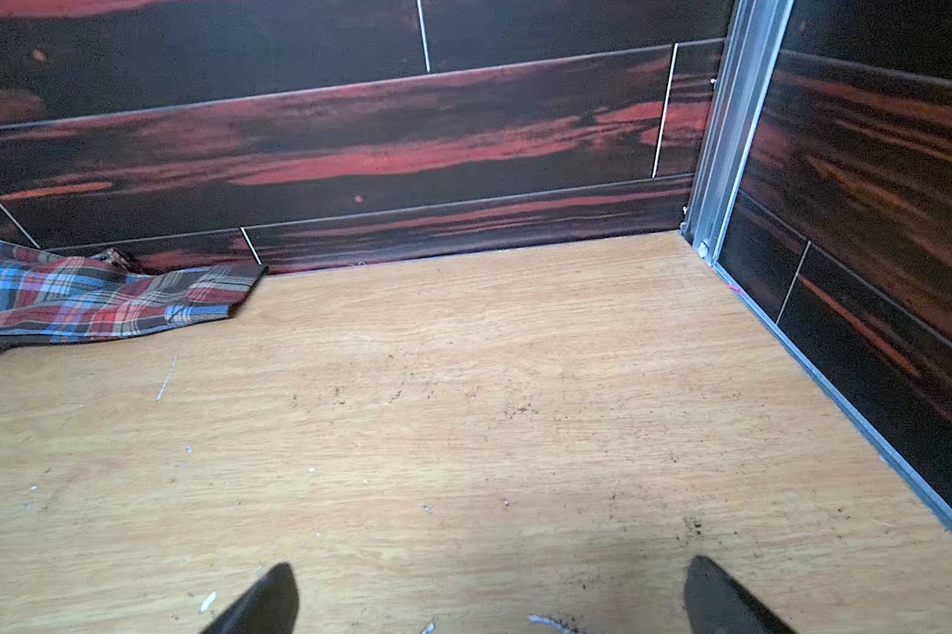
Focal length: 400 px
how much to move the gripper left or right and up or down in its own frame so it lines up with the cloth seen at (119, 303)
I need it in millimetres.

333 left, then 44 down

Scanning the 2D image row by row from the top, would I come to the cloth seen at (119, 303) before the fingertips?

yes

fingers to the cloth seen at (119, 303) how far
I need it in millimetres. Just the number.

447

